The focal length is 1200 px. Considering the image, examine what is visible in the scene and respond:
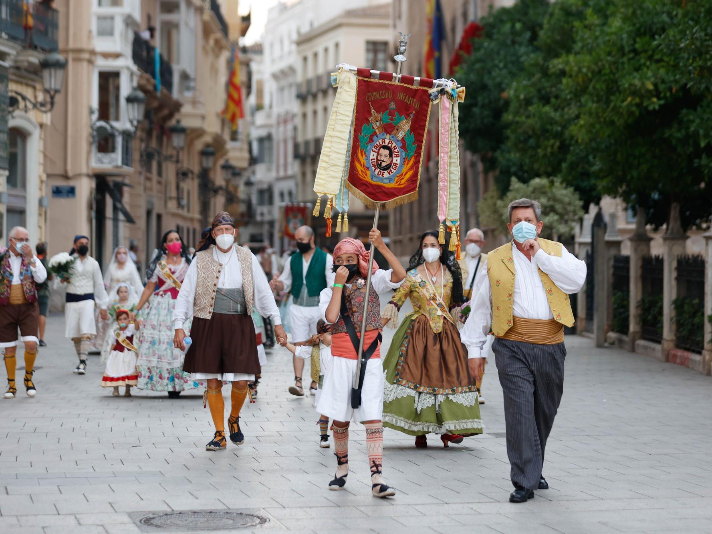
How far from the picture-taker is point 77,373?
1583 centimetres

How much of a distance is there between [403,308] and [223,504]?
29.3 m

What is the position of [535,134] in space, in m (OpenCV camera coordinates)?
(3.78, -2.80, 25.32)

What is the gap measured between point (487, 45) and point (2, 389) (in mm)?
21450

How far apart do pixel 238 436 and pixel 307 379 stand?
6.05 m

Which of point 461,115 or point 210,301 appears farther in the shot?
point 461,115

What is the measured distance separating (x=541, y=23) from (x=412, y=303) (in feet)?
77.2

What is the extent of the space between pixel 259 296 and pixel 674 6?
10.4 meters

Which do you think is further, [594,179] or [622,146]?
[594,179]

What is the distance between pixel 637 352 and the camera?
19.8 metres

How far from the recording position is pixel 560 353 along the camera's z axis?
7699mm

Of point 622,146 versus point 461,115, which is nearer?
point 622,146

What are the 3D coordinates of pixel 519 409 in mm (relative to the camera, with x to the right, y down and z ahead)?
(1028, 895, 7549)

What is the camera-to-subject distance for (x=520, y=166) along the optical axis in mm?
31618

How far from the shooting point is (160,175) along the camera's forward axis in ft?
149

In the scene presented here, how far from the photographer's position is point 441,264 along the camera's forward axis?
1018 cm

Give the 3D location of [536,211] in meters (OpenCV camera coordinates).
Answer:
(1.16, -0.36, 7.75)

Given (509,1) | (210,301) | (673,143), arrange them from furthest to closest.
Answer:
1. (509,1)
2. (673,143)
3. (210,301)

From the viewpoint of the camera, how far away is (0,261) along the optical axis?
1304 centimetres

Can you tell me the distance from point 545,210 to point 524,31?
8.48 meters

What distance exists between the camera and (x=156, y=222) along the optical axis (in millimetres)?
44804

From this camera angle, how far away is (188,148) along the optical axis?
51836 millimetres

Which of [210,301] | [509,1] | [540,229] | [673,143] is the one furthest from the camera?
[509,1]
